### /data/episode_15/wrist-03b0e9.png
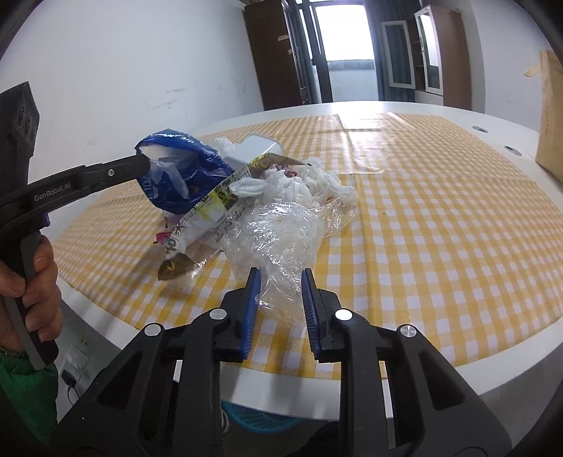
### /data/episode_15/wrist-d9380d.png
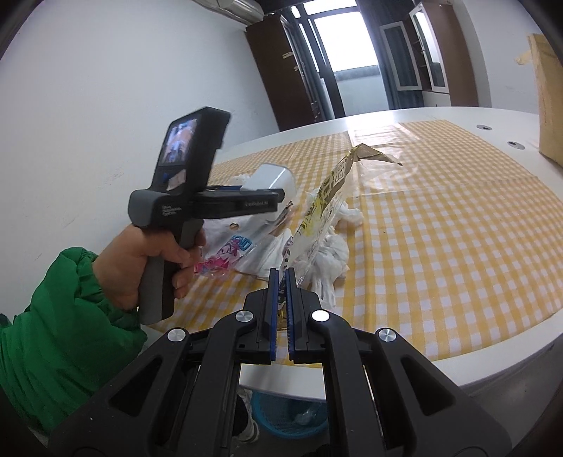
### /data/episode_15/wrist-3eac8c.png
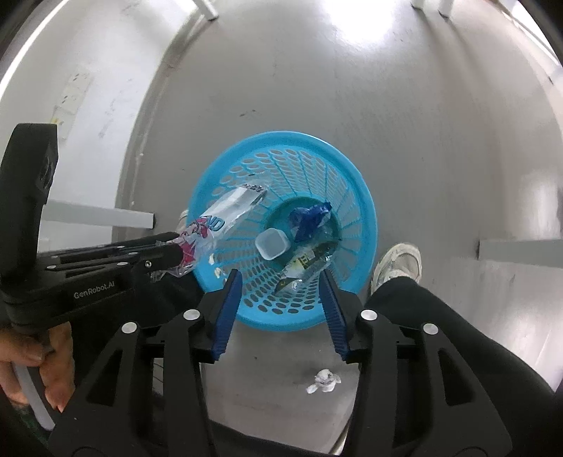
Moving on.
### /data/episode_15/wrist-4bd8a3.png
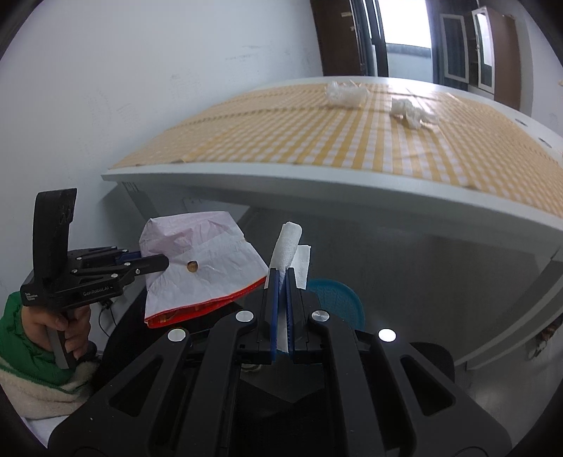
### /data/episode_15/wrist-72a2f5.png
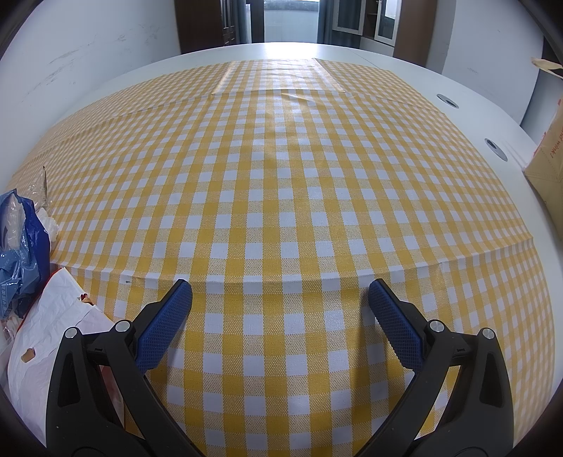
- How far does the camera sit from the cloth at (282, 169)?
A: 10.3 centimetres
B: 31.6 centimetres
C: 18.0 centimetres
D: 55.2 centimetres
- C
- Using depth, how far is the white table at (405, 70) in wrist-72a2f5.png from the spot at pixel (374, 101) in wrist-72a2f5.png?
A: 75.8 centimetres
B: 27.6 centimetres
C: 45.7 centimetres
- C
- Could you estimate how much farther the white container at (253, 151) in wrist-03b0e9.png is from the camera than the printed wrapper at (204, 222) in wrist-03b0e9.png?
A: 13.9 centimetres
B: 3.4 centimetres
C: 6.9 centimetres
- C
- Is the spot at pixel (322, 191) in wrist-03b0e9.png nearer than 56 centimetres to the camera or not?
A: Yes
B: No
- A
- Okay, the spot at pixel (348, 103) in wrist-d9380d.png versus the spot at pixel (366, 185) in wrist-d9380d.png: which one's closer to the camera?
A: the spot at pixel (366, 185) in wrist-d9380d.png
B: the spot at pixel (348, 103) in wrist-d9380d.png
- A
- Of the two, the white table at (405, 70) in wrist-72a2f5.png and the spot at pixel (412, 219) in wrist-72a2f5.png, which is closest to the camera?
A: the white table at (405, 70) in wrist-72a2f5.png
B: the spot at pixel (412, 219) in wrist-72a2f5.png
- B
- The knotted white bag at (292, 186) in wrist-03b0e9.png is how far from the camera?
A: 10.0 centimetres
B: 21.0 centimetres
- B
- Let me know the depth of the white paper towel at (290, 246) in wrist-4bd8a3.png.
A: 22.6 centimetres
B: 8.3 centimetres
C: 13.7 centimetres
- C
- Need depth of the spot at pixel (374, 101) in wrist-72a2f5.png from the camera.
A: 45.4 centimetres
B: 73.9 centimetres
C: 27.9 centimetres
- C
